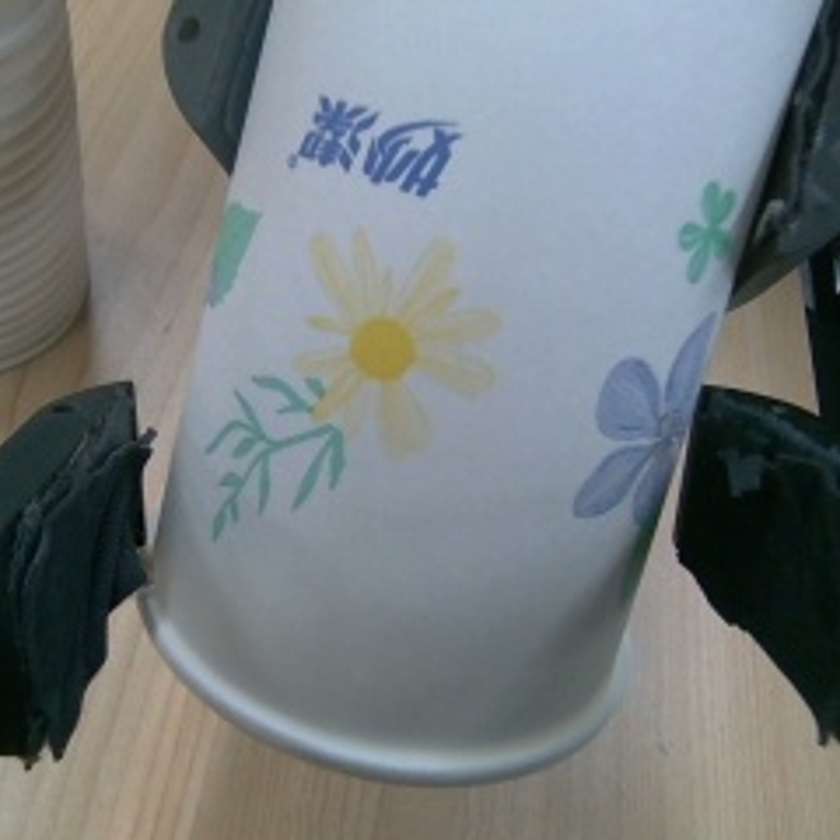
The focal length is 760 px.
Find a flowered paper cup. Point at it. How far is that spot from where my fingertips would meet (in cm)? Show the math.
Where the fingertips would meet: pixel (403, 433), depth ≈ 11.2 cm
Flowered paper cup: pixel (502, 155), depth ≈ 6.5 cm
Forward = object depth - fingertip depth = 6.5 - 11.2 = -4.7 cm
Right of the fingertips ≈ 0.4 cm
Down from the fingertips ≈ -2.5 cm
Total distance = √(forward² + right² + down²) = √((-4.7)² + 0.4² + (-2.5)²) = 5.3 cm
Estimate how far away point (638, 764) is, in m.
0.194
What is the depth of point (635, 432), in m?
0.074
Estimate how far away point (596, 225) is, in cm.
6.6
